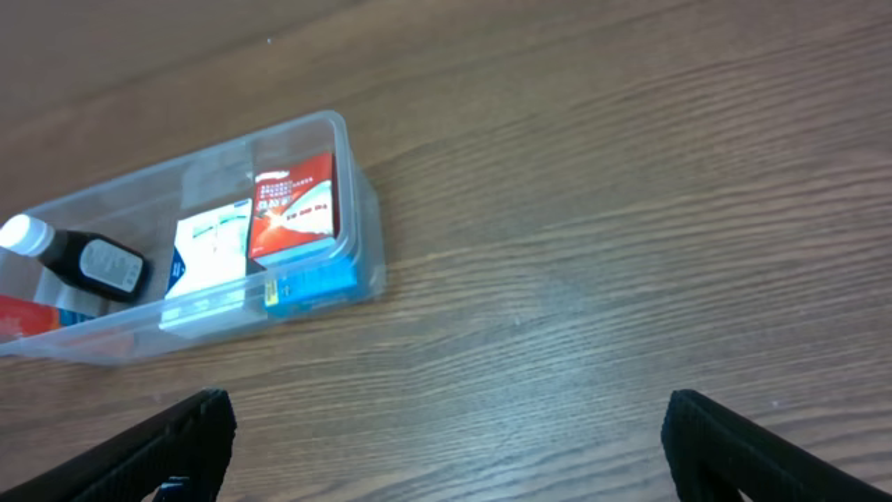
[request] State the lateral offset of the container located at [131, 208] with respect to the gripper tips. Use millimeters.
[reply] 286 millimeters to the left
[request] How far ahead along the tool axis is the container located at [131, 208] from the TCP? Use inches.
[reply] Around 12.4 inches
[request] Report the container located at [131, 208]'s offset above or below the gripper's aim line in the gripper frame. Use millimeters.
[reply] 65 millimeters down
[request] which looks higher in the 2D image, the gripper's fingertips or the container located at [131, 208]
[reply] The container located at [131, 208]
